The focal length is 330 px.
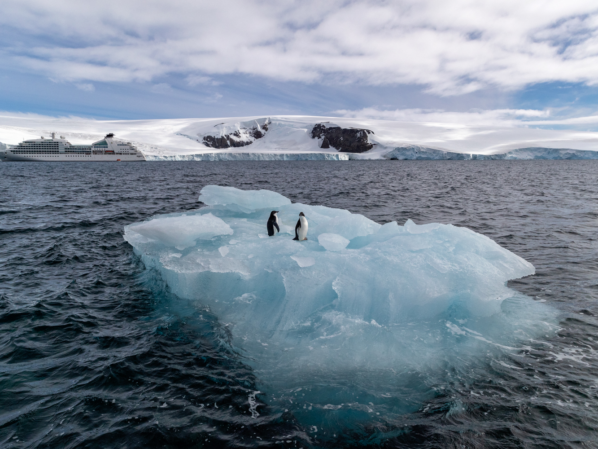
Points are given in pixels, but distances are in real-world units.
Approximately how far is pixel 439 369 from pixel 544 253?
272 inches

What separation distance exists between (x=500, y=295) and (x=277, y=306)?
3.68 m

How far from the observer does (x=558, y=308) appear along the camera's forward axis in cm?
619

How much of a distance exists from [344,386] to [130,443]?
7.83 ft

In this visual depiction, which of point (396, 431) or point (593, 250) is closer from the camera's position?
point (396, 431)

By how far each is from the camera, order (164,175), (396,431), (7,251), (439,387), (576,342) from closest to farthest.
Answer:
(396,431), (439,387), (576,342), (7,251), (164,175)

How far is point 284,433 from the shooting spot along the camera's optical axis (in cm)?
346

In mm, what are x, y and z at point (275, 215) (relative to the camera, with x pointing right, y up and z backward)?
(-662, 243, -9192)

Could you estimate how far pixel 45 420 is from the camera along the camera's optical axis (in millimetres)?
3557

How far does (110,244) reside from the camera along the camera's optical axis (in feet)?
33.0

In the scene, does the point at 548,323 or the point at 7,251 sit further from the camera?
the point at 7,251

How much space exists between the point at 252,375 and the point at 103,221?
1125cm

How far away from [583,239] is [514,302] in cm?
619

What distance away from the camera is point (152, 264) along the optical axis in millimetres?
8125

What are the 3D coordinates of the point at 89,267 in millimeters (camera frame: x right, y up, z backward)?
(-5185, -1059, -8132)

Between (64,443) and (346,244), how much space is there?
5.41 m

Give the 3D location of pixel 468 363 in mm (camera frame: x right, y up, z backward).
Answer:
(2307, -1891, -4583)

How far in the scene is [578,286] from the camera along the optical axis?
278 inches

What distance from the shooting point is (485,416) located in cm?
371

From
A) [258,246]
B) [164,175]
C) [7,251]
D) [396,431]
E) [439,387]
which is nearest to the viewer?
[396,431]

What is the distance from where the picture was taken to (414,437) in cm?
343

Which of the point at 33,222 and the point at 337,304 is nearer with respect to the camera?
the point at 337,304

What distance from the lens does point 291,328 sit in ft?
16.8
